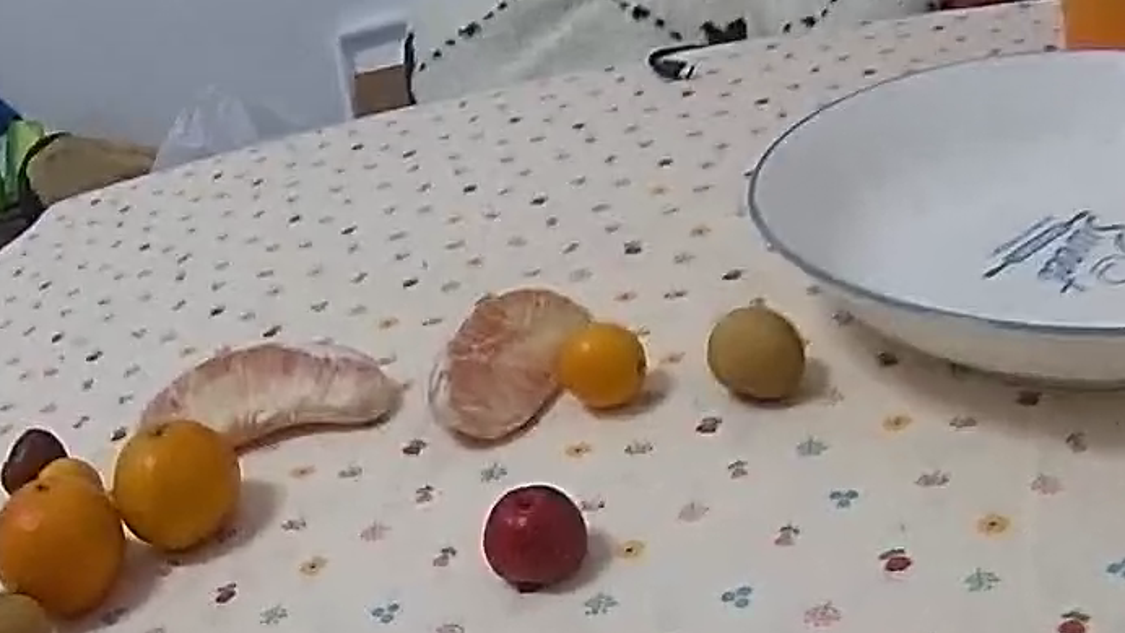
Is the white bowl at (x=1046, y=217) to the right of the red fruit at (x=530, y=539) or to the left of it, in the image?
right
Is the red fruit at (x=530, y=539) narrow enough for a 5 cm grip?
yes
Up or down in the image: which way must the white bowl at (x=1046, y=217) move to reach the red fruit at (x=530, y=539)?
down
